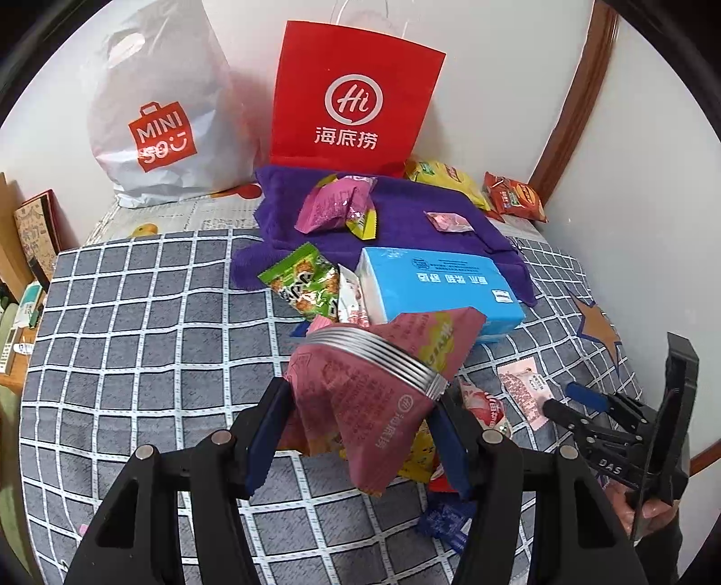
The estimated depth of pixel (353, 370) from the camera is 3 in.
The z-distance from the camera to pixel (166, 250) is 10 in.
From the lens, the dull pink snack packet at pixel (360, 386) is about 3 in away.
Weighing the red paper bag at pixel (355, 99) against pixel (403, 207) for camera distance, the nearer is the red paper bag at pixel (355, 99).
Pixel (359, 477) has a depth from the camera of 4 in.
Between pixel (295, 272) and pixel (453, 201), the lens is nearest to pixel (295, 272).
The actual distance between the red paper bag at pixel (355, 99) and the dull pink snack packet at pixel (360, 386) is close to 16 in.
